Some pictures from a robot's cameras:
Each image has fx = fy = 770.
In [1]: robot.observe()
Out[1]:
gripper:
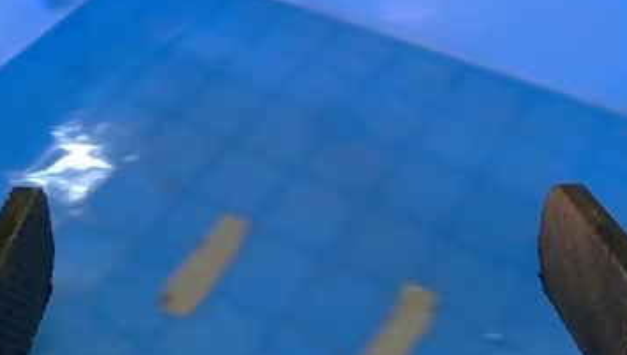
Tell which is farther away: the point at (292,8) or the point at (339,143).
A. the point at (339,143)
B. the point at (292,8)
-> B
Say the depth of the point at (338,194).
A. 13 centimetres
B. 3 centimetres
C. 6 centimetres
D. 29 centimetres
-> D
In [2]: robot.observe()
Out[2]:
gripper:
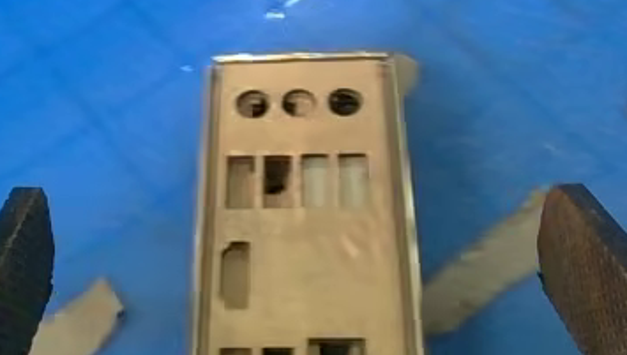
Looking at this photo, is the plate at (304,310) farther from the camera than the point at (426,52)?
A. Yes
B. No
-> B
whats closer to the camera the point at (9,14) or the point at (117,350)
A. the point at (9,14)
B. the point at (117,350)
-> B
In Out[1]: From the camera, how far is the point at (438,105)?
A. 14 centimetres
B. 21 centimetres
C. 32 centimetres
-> C
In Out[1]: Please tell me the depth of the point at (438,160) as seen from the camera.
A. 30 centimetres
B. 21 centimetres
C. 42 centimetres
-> A
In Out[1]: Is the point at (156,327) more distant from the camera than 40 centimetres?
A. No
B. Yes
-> A
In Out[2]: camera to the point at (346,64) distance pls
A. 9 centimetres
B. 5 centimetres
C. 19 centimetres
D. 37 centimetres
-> C
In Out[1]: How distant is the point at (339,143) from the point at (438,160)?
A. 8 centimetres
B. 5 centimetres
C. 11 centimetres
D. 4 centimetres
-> D
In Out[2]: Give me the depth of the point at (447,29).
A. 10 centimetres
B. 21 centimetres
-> B
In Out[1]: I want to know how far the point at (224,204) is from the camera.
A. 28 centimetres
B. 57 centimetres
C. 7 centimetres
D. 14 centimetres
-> A
